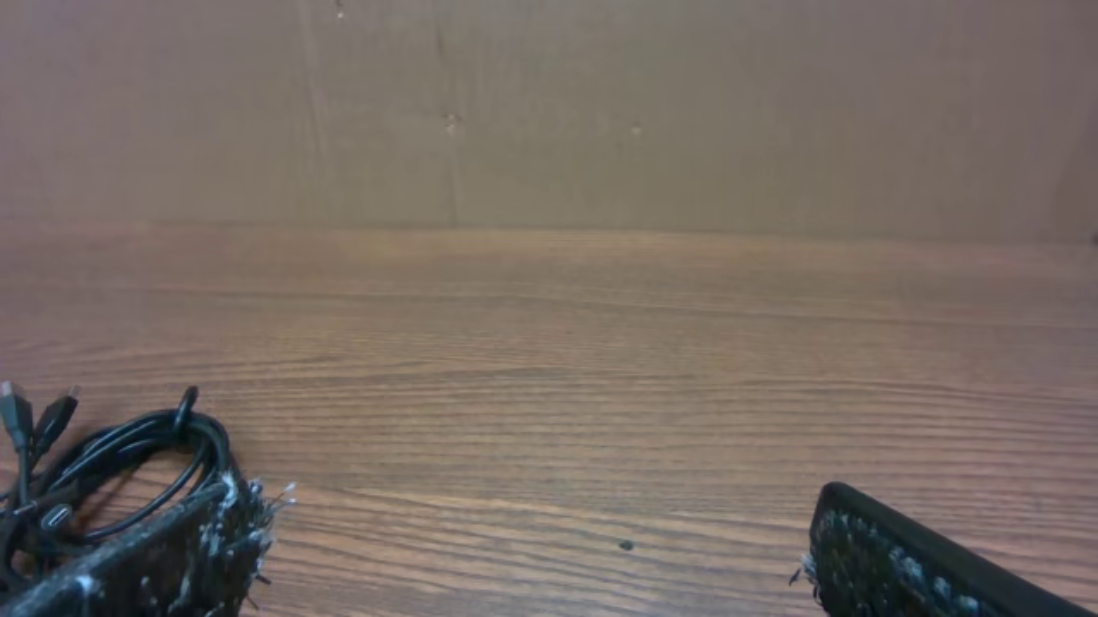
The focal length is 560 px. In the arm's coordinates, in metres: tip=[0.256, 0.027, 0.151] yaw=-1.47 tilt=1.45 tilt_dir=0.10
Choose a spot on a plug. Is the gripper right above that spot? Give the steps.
Plug: pixel (59, 412)
Spot straight below the gripper: below the image
Gap right in the image: about -0.288 m
Gap up in the image: about 0.180 m
Image right, in the arm's axes = (cos(yaw), sin(yaw)) = (cos(-1.47), sin(-1.47)) = (0.101, -0.995)
Image up, in the arm's axes = (-sin(yaw), cos(yaw)) = (0.995, 0.101)
Move = gap right * image right + gap up * image up = -0.288 * (0.101, -0.995) + 0.180 * (0.995, 0.101) = (0.150, 0.305) m
New position = tip + move = (0.256, 0.027) + (0.150, 0.305) = (0.406, 0.332) m
Distance to move = sqrt(0.150^2 + 0.305^2) = 0.340 m
Lined up (within 0.02 m)? 0.340 >= 0.02, so no
